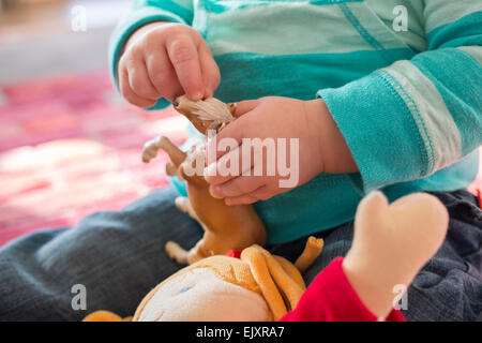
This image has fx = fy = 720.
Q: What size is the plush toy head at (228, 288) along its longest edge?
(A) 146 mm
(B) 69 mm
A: (A)
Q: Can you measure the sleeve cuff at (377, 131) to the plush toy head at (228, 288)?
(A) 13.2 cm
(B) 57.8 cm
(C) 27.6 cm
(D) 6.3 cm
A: (A)
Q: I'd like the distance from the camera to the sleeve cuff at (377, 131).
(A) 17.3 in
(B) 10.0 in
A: (A)
